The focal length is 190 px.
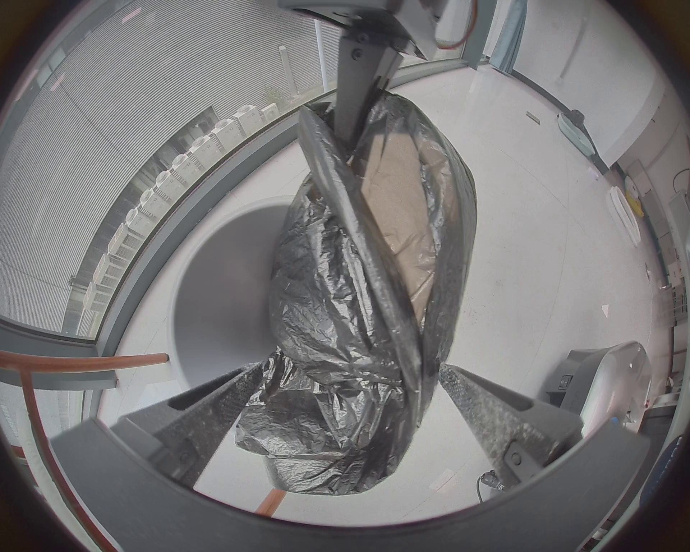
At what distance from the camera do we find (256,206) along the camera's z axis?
0.16m

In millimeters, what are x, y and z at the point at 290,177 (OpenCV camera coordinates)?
(-151, -280, 477)

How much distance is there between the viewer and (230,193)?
478mm

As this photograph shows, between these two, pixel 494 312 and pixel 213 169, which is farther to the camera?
pixel 213 169

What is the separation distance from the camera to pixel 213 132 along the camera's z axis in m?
0.38

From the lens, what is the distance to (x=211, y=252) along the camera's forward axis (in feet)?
0.56

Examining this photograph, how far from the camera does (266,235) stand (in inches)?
7.61

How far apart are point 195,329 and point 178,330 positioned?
1.9 centimetres

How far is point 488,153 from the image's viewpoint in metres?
0.48

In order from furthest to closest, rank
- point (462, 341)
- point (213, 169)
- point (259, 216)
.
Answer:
point (213, 169) → point (462, 341) → point (259, 216)

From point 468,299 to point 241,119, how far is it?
77.2 centimetres

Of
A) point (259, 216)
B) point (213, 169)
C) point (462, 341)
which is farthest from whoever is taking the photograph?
point (213, 169)

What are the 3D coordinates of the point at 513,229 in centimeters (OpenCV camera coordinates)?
(47.4, -13.2, 40.0)

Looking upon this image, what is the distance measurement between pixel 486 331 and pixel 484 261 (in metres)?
0.16

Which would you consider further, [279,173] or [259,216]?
[279,173]

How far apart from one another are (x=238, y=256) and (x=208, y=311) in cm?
7.1

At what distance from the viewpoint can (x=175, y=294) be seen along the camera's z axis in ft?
0.48

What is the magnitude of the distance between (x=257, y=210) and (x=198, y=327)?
0.454ft

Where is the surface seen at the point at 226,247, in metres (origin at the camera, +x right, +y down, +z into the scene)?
(-0.125, -0.031, 0.177)

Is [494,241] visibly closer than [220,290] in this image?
No

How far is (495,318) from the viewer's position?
34.4cm

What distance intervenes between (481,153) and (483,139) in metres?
0.11

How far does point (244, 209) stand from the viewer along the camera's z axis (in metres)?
0.16
